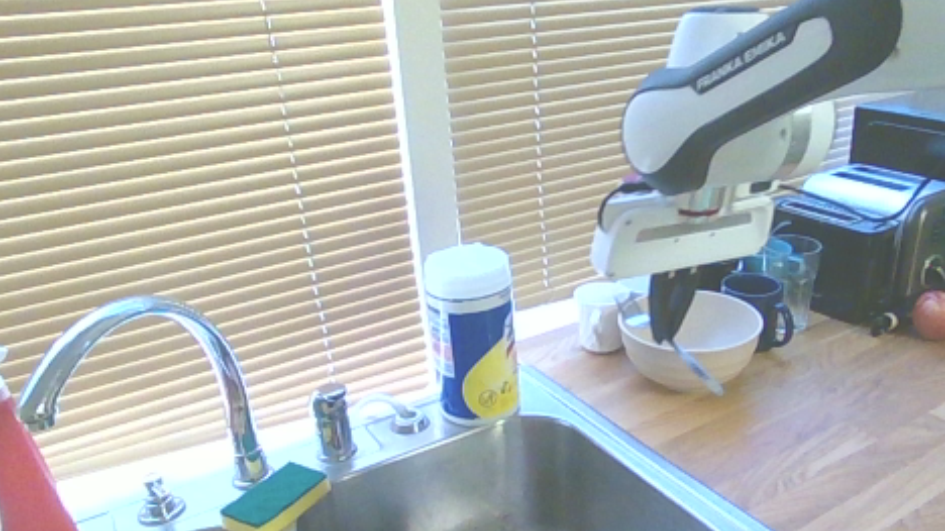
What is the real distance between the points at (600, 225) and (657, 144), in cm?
16.3
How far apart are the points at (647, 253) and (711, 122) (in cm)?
23.4
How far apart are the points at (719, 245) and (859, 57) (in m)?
0.366
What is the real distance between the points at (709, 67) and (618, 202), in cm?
21.3
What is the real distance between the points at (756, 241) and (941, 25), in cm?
40.8
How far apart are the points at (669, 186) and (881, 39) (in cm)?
19.7
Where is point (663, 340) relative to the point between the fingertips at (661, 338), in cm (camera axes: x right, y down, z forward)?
0.0, 0.2, -1.4
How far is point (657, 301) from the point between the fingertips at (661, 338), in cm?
5.6
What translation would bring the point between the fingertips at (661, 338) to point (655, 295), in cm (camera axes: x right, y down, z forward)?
-1.3, -4.7, -3.7
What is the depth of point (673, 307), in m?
0.858
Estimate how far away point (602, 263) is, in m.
0.775
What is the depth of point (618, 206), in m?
0.763
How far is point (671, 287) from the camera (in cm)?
83.7
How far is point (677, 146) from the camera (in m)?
0.599
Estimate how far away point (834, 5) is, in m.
0.475
